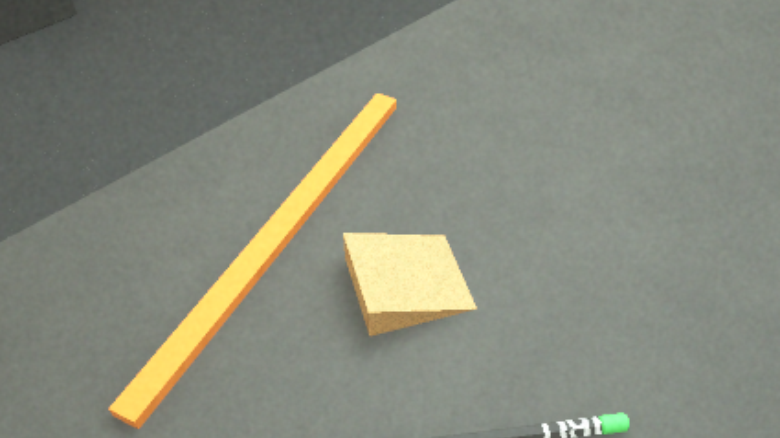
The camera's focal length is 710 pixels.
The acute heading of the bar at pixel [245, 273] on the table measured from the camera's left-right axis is 62 deg.
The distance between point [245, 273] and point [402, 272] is 76 millimeters.
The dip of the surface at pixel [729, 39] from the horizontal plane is 0 deg.
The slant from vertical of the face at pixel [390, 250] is 70 deg.
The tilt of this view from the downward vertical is 41 deg.
